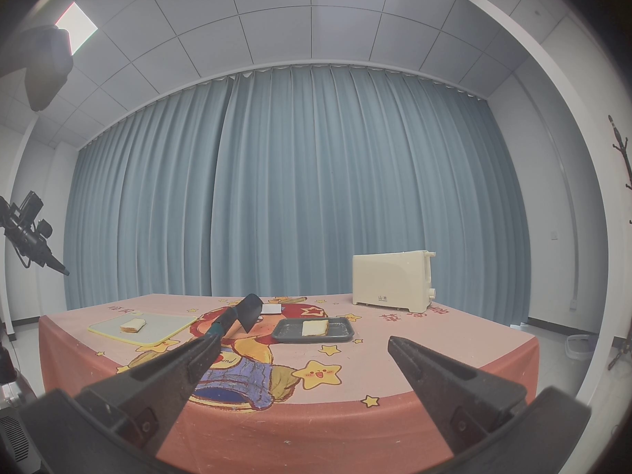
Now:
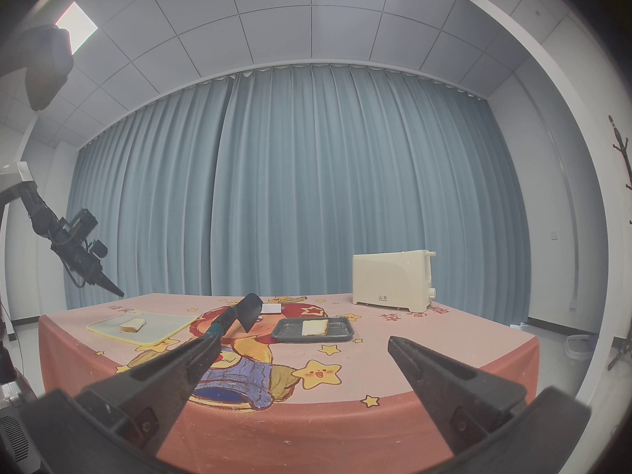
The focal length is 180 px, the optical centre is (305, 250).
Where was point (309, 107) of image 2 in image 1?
[309, 108]
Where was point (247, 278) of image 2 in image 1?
[248, 279]
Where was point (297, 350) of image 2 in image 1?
[297, 351]
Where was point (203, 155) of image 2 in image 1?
[203, 155]
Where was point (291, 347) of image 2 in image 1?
[291, 347]
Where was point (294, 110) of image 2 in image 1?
[294, 111]
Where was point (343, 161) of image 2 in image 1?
[343, 162]
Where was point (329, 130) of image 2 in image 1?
[329, 131]
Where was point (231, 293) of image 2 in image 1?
[232, 294]
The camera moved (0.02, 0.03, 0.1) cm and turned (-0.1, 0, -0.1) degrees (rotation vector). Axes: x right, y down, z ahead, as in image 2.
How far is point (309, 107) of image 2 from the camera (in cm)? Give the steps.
Match in image 1: (309, 108)
Lens distortion: too large to triangulate
Depth by eye ≈ 130.2 cm
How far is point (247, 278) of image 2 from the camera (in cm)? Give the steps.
Match in image 1: (248, 279)
Lens distortion: small
With the camera's turn undone = (248, 279) rotated by (0.1, 0, 0.1) degrees = (248, 279)
Parallax in x = 248 - 247 = 1 px, too small to triangulate
Depth by eye ≈ 124.9 cm
